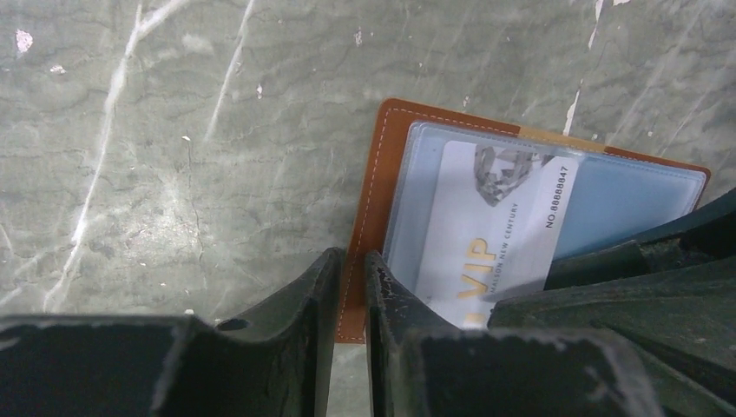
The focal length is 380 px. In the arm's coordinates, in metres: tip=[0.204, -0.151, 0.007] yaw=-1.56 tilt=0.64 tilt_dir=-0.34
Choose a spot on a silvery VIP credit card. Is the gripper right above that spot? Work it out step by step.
Silvery VIP credit card: pixel (504, 187)
Where the gripper would land: (349, 251)
Gap right in the picture ≈ 0.060 m
Gap up in the picture ≈ 0.027 m
Picture right, in the arm's axes = (cos(yaw), sin(yaw)) = (cos(-1.56), sin(-1.56)) = (0.011, -1.000)
Picture up, in the arm's axes = (-sin(yaw), cos(yaw)) = (1.000, 0.011)
Move = gap right × picture right + gap up × picture up = 0.060 × (0.011, -1.000) + 0.027 × (1.000, 0.011) = (0.028, -0.060) m
New position = tip + move = (0.204, -0.151) + (0.028, -0.060) = (0.232, -0.211) m
Distance to move = √(0.028² + (-0.060)²) = 0.066 m
Lined up (within 0.02 m)? 0.066 ≥ 0.02, so no
